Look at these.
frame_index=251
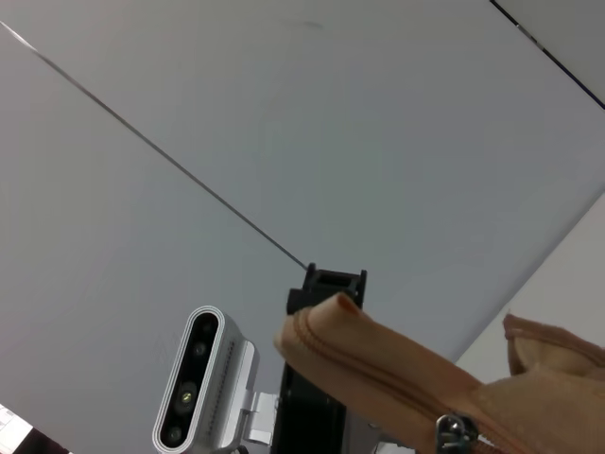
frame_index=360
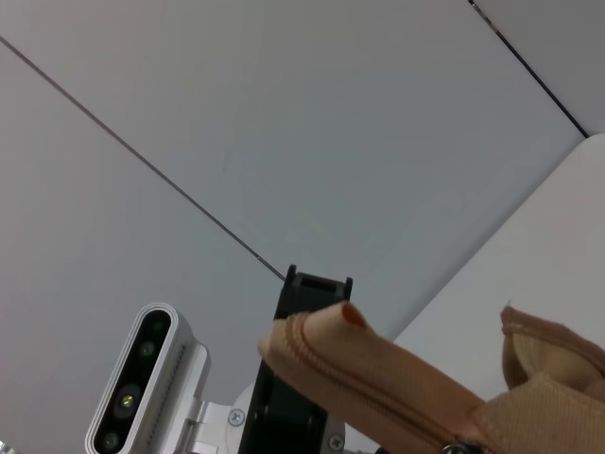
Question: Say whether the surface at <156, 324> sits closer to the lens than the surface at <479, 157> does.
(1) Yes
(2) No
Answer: 1

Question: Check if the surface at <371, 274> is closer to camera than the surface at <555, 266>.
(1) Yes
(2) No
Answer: 2

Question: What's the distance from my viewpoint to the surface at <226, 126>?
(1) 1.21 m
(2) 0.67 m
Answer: 2

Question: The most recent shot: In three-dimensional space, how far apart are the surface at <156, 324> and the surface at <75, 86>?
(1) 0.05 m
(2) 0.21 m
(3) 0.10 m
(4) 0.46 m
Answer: 4

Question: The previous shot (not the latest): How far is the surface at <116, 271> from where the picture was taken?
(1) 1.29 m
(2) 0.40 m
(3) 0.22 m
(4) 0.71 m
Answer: 4

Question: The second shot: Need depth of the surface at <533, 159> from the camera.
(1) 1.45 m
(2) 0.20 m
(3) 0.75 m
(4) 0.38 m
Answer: 3

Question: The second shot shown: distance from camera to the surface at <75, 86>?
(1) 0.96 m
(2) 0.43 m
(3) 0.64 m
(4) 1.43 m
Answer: 3

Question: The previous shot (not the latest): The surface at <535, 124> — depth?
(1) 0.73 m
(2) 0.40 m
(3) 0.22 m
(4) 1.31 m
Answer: 1

